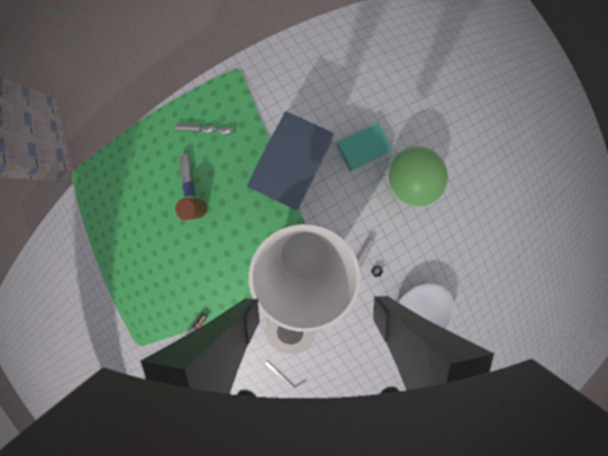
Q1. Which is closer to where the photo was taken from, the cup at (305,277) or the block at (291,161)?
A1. block

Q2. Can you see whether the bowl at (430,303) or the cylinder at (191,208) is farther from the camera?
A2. bowl

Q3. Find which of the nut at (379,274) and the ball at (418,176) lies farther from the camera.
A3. nut

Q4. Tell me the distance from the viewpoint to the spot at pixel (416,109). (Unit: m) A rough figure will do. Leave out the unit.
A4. 0.30

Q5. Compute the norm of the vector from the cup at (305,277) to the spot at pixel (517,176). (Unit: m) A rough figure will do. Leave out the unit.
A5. 0.34

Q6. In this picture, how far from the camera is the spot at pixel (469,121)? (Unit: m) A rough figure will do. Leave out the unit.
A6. 0.30

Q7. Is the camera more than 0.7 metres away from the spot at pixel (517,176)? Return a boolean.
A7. false

